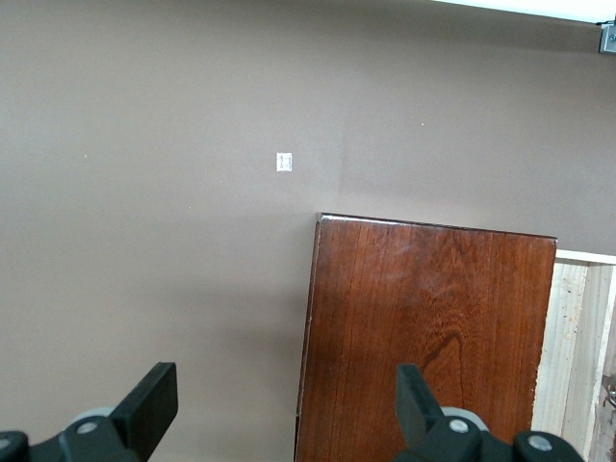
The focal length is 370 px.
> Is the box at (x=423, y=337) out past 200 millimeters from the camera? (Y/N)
Y
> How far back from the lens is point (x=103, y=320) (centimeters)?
60.0 centimeters
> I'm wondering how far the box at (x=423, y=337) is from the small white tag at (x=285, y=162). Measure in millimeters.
338 millimeters
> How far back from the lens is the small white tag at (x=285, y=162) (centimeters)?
59.2 centimeters
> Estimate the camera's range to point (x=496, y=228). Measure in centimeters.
60.8 centimeters
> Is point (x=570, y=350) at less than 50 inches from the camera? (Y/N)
Y
